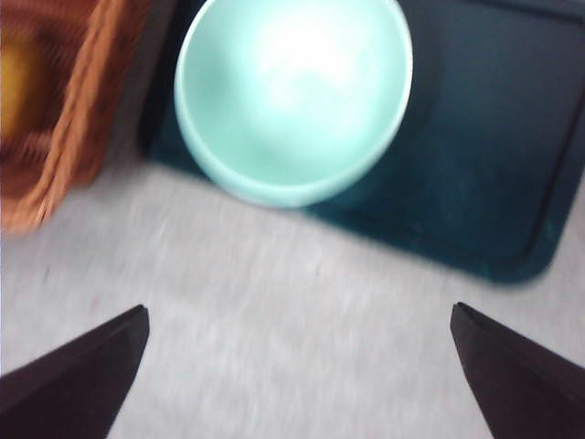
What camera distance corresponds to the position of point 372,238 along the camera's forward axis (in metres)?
0.248

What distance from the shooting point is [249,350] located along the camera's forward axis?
0.263m

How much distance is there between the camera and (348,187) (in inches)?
9.94

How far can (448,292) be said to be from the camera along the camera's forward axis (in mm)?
241

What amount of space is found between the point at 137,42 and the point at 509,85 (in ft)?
0.782

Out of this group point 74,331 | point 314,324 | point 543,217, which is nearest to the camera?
point 543,217

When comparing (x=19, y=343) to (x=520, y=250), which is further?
(x=19, y=343)

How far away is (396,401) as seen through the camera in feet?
0.804

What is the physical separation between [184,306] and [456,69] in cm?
22.5

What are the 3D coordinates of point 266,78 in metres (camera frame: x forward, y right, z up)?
(0.249, -0.020, 0.084)

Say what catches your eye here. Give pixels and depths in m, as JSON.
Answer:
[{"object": "bowl", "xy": [292, 96], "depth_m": 0.254}]

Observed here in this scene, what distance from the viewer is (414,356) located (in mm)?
244

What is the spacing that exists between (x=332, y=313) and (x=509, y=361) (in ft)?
0.544

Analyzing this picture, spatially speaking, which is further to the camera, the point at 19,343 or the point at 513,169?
the point at 19,343

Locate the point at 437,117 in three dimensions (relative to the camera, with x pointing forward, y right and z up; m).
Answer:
(0.243, 0.081, 0.059)

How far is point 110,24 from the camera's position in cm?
22.8

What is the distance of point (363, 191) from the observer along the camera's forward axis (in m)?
0.250

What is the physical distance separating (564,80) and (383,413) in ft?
0.711
